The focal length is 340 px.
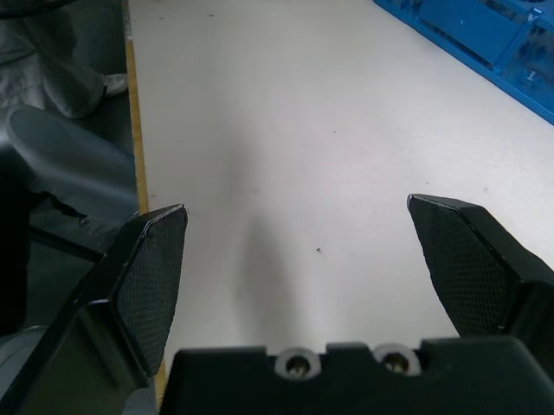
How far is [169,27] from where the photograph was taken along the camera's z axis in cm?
24.5

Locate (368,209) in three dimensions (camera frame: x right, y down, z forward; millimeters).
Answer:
(50, 1, 176)

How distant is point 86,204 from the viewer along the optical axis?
1.270 feet

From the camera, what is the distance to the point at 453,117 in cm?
21.5

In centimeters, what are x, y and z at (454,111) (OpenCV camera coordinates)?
(11.8, -6.2, 21.8)

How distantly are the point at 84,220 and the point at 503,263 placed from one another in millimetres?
433

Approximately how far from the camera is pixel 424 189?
184 millimetres

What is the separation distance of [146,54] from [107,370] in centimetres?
22.0

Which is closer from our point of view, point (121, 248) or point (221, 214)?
point (121, 248)

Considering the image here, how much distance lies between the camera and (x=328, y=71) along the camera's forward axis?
0.749ft

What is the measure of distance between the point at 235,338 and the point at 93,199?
321 millimetres

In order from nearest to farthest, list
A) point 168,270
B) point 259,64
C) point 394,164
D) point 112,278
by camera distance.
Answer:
point 112,278 < point 168,270 < point 394,164 < point 259,64

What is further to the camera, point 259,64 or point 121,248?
point 259,64

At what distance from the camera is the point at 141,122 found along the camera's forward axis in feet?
0.656

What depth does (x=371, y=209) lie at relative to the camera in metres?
0.176

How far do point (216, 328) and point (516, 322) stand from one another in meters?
0.109

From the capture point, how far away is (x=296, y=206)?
175 mm

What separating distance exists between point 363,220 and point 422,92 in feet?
0.367

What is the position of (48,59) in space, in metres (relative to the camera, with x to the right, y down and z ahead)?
(-0.622, -0.413, 0.939)

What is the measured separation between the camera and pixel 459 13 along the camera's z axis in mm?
223

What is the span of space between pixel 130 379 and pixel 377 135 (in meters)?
0.181

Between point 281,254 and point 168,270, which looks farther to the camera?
point 281,254

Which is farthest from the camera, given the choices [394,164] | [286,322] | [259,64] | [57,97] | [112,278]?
[57,97]
